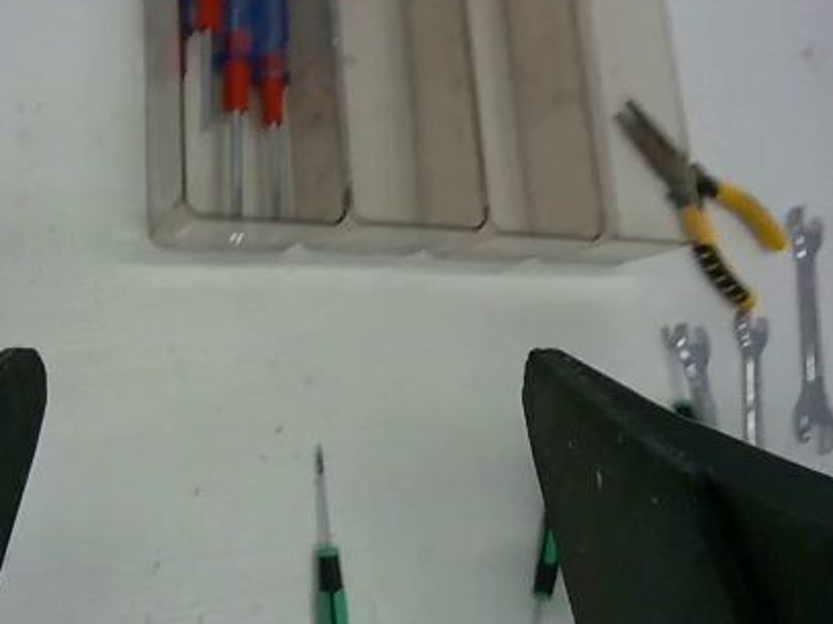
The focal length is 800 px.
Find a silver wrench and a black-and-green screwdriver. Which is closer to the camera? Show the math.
Silver wrench: pixel (813, 418), depth ≈ 56.0 cm
Black-and-green screwdriver: pixel (332, 602), depth ≈ 37.2 cm
Depths: 37.2 < 56.0
Answer: black-and-green screwdriver
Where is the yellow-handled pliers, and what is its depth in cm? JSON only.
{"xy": [690, 185], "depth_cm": 53.5}
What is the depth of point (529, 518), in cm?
43.7
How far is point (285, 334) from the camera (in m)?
0.397
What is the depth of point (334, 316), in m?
0.411
